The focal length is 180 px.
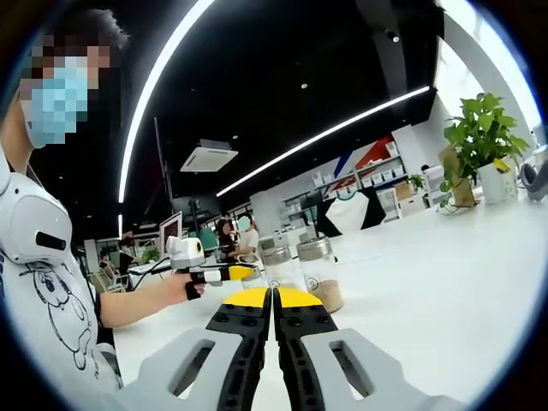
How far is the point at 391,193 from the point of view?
211.1 centimetres

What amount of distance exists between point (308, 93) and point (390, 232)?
9.302 ft

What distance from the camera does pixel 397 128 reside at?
3.87 meters

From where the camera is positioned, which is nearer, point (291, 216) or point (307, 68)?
point (307, 68)

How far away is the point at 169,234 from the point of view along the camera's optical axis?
905 mm

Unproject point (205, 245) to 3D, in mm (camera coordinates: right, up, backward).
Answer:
(-767, -464, -1972)

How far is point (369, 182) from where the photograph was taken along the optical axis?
173.99 inches

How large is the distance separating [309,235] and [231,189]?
2.65 m

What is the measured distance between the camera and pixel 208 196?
239.0 centimetres

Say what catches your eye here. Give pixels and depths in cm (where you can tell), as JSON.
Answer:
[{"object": "bottles", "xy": [276, 264], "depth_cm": 29.8}, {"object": "person", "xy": [64, 321]}]

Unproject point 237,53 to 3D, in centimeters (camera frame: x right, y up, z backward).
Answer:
(-41.3, 182.5, -157.4)

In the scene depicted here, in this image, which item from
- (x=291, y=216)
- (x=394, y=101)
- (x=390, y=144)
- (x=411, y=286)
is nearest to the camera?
(x=411, y=286)

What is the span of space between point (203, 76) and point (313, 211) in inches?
136.68

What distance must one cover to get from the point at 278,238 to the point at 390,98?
4.08 m

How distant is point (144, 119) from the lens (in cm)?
197.1

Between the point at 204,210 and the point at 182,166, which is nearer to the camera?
the point at 204,210

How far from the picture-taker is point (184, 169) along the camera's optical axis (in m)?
3.41

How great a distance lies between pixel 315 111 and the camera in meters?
3.17
